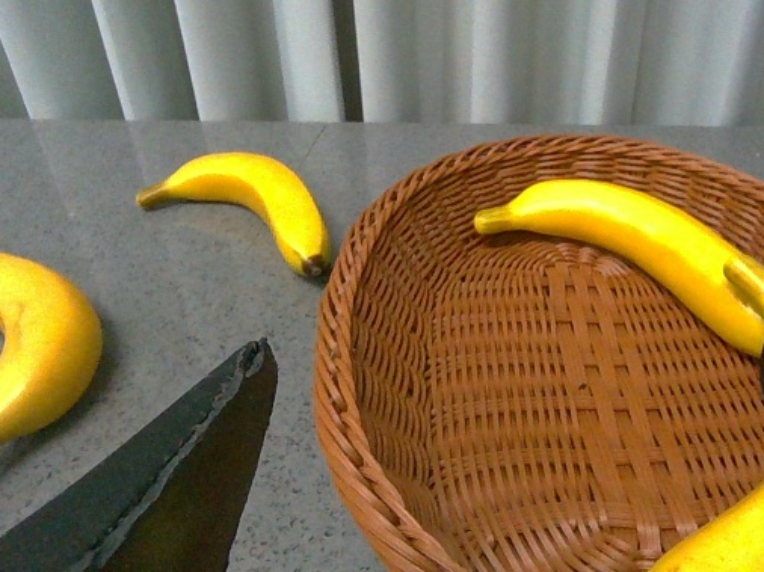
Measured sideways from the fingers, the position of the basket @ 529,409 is 1 inch to the right.
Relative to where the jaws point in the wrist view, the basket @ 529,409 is 6 inches down.
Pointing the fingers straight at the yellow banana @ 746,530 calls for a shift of 3 inches to the right and 4 inches down.
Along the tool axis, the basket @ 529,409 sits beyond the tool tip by 5 inches.
